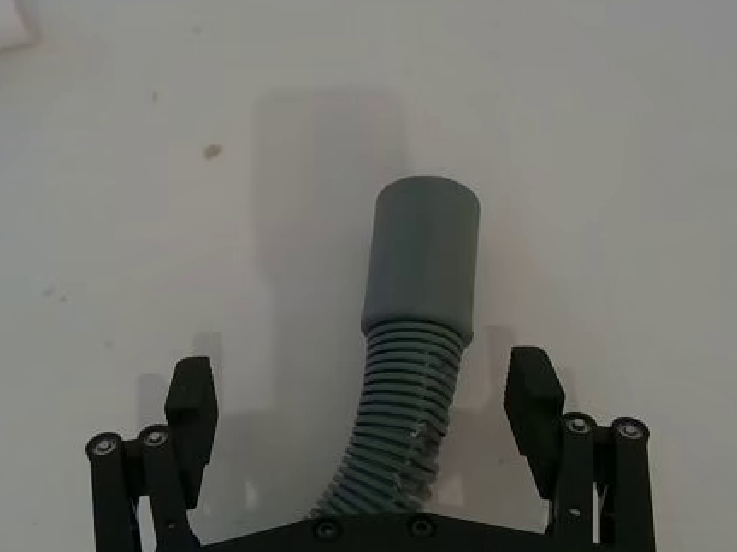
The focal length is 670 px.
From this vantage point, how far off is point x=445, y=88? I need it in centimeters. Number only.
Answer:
19.3
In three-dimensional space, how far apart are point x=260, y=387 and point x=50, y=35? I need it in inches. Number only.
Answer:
5.1
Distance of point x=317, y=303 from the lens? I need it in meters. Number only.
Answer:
0.171
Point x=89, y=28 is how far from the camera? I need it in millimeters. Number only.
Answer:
202
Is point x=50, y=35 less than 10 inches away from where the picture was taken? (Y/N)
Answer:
Y
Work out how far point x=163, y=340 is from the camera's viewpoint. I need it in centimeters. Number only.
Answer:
16.8
